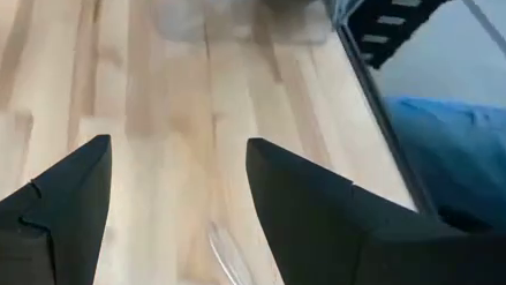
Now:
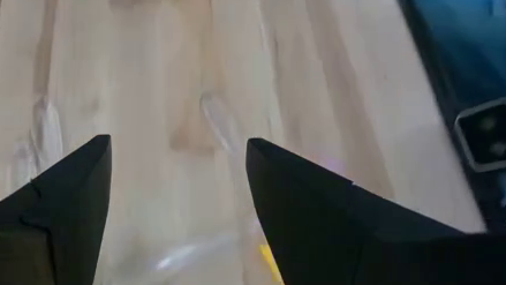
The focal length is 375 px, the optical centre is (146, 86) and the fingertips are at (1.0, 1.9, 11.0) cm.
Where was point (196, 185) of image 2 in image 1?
out of view
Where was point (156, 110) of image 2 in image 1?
[165, 240]
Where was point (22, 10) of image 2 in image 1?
[48, 142]
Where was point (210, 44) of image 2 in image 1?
[214, 176]
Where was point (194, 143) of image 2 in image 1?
[200, 276]
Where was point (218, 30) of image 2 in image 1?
[222, 162]
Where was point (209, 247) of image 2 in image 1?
out of view
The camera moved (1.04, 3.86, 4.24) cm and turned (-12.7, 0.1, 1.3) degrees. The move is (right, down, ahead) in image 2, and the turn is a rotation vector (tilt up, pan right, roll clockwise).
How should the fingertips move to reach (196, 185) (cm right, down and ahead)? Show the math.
Same point in image 1: out of view, so can't triangulate
Depth ≈ 26.1 cm
Right of the camera = (x - centre x) * depth / focal length = (196 - 146) * 26.1 / 375 = 3.5 cm
Down from the camera = (y - centre y) * depth / focal length = (185 - 86) * 26.1 / 375 = 6.9 cm
Offset = (right, down, depth) - fingertips = (3.5, 6.9, 26.1) - (1.0, 1.9, 11.0) = (2.5, 5.0, 15.1) cm
Between the fingers? no
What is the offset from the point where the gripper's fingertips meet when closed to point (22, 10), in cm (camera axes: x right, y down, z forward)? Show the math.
Same point in image 1: (48, 142)
Lens distortion: small
With the camera's turn undone = (48, 142) rotated by (12.7, -0.1, -1.3) degrees = (49, 61)
Parallax in y = 61 - 10 = 51 px
Pixels from centre = 61 - 86 = -25 px
Depth = (focal length * move down - pixels from centre * move ahead) / parallax = (375 * 3.86 - (-25) * 4.24) / 51 = (1447.5 - (-106)) / 51 = 1553.5 / 51 = 30.5 cm
Right of the camera = (x - centre x) * depth / focal length = (22 - 146) * 30.5 / 375 = -10.1 cm
Down from the camera = (y - centre y) * depth / focal length = (10 - 86) * 30.5 / 375 = -6.2 cm
Offset = (right, down, depth) - fingertips = (-10.1, -6.2, 30.5) - (1.0, 1.9, 11.0) = (-11.1, -8.1, 19.5) cm
Between the fingers? no
